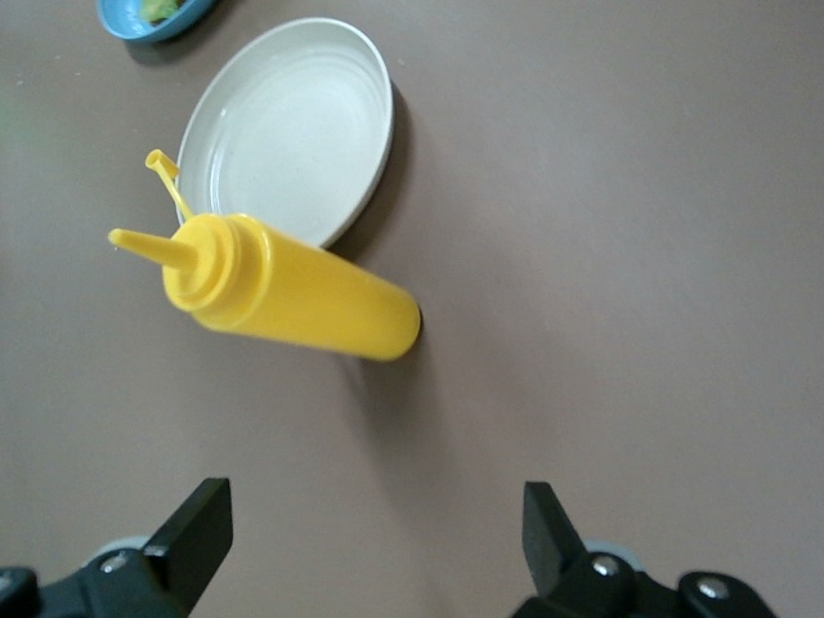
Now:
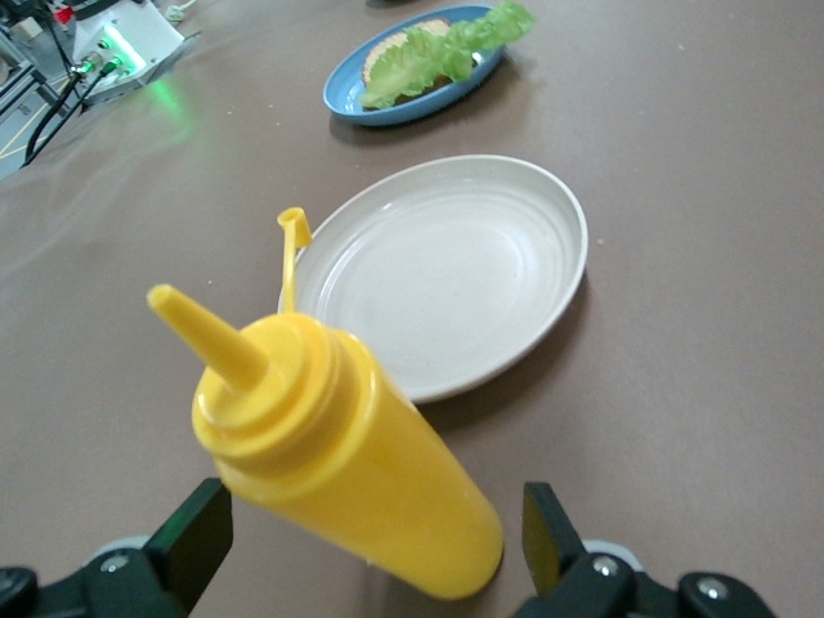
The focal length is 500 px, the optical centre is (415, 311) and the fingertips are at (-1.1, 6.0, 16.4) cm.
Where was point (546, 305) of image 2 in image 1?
[380, 131]
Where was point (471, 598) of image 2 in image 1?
[411, 351]
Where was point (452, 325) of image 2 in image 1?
[323, 182]
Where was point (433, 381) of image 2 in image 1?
[328, 230]
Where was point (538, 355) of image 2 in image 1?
[391, 172]
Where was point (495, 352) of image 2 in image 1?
[359, 186]
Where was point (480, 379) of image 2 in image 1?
[356, 211]
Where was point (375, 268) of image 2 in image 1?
[243, 168]
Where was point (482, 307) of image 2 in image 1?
[337, 157]
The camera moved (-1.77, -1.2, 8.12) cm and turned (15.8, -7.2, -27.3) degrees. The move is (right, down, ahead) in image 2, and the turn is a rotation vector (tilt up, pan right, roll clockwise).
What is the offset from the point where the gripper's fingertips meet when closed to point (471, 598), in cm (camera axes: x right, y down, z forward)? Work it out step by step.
In image 1: (411, 351)
Lens distortion: small
Without the rotation = (411, 351) rotated by (-15.8, 7.2, 27.3) degrees = (421, 500)
Shift in y = 500 - 598 = -98 px
Pixels from centre = 500 - 311 = 189 px
Depth = (focal length × move down - pixels from centre × move ahead) / shift = (500 × (-1.2) - 189 × 8.12) / (-98) = (-600 - 1534.68) / (-98) = -2134.68 / (-98) = 21.8 cm
Right of the camera ≈ 2.5 cm
Down from the camera ≈ 12.7 cm
Offset = (right, down, depth) - fingertips = (2.5, 12.7, 21.8) - (-1.1, 6.0, 16.4) = (3.6, 6.7, 5.4) cm
Between the fingers? no
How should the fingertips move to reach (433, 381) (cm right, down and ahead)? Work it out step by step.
In image 1: (328, 230)
Lens distortion: small
Without the rotation = (328, 230) rotated by (-15.8, 7.2, 27.3) degrees = (404, 348)
Shift in y = 348 - 381 = -33 px
Pixels from centre = 348 - 311 = 37 px
Depth = (focal length × move down - pixels from centre × move ahead) / shift = (500 × (-1.2) - 37 × 8.12) / (-33) = (-600 - 300.44) / (-33) = -900.44 / (-33) = 27.3 cm
Right of the camera = (x - centre x) × depth / focal length = (433 - 415) × 27.3 / 500 = 1.0 cm
Down from the camera = (y - centre y) × depth / focal length = (381 - 311) × 27.3 / 500 = 3.8 cm
Offset = (right, down, depth) - fingertips = (1.0, 3.8, 27.3) - (-1.1, 6.0, 16.4) = (2.1, -2.2, 10.9) cm
Between the fingers? no
